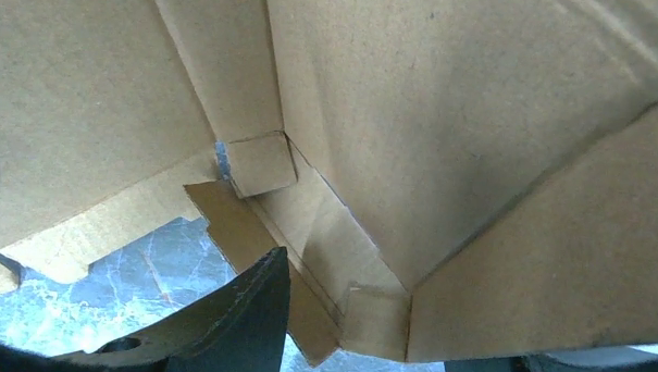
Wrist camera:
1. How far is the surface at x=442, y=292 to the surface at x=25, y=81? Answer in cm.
10.2 cm
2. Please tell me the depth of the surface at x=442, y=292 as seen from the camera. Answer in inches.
4.3 in
